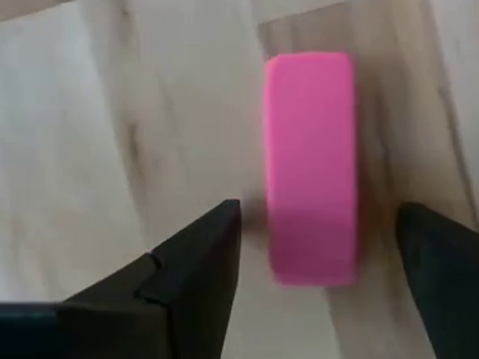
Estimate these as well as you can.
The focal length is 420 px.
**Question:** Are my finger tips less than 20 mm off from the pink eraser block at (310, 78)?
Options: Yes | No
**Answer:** No

